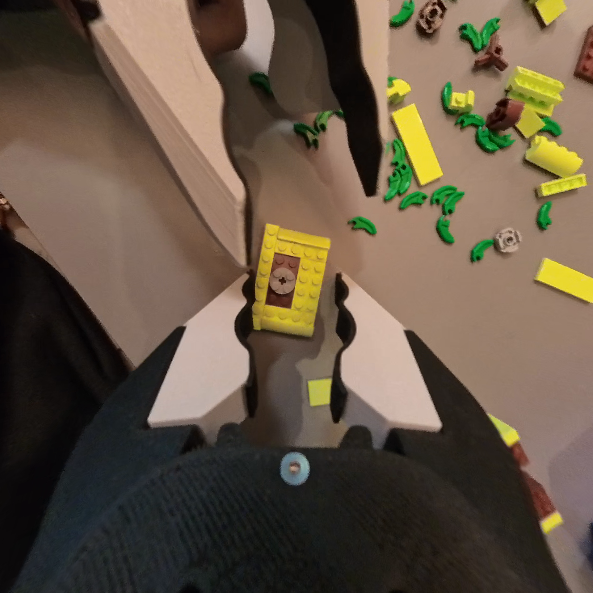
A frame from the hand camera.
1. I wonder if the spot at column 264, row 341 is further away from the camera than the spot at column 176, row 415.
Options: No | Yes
Yes
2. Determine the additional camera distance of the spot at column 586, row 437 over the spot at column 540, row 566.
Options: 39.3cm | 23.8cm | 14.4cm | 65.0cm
14.4cm
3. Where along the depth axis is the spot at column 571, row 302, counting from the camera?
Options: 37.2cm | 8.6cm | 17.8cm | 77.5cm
17.8cm
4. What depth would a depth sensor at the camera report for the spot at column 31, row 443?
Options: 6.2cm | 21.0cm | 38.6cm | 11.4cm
11.4cm
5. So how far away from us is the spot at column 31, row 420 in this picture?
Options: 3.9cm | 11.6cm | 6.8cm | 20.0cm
11.6cm
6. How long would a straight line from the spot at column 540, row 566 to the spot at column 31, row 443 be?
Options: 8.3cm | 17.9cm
17.9cm
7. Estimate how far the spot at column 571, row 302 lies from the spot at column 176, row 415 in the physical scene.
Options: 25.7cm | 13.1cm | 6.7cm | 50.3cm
25.7cm
